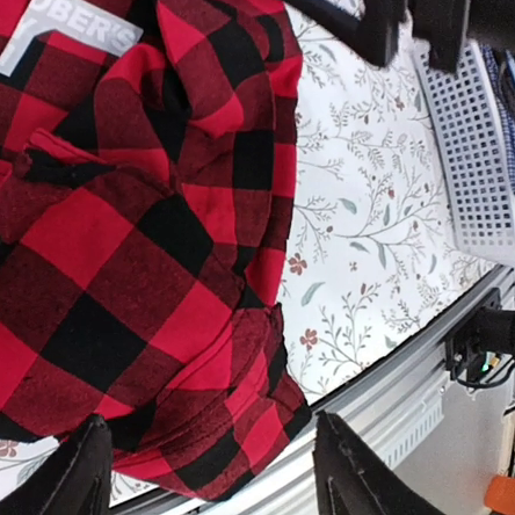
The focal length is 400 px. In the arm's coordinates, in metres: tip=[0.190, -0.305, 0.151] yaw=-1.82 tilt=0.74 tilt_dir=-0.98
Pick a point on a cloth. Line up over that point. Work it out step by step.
Cloth: at (131, 234)
Spot straight below the gripper: (110, 358)
Offset right in the picture ≈ 0.010 m
Offset up in the picture ≈ 0.058 m
Picture right, in the arm's axes = (cos(yaw), sin(yaw)) = (cos(-1.82), sin(-1.82)) = (-0.247, -0.969)
Picture up, in the arm's axes = (-sin(yaw), cos(yaw)) = (0.969, -0.247)
Move = offset right · picture right + offset up · picture up = 0.010 · (-0.247, -0.969) + 0.058 · (0.969, -0.247) = (0.054, -0.024) m
New position = tip + move = (0.190, -0.305) + (0.054, -0.024) = (0.244, -0.329) m
Length of the move = √(0.054² + (-0.024)²) = 0.059 m
Lined up to begin with (within 0.02 m)? 0.059 ≥ 0.02, so no
